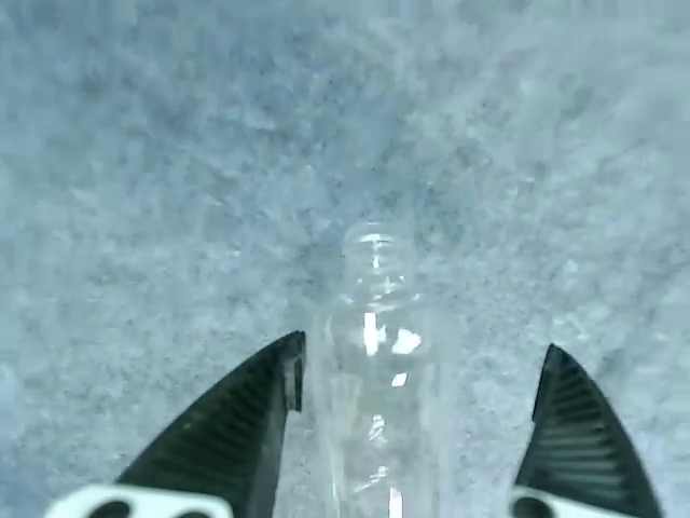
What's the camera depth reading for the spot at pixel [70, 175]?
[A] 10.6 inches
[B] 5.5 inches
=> [B]
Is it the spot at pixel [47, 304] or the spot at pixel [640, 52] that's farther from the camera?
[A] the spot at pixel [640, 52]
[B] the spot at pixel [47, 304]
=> [B]
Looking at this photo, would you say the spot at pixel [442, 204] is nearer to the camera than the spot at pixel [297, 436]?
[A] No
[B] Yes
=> [B]
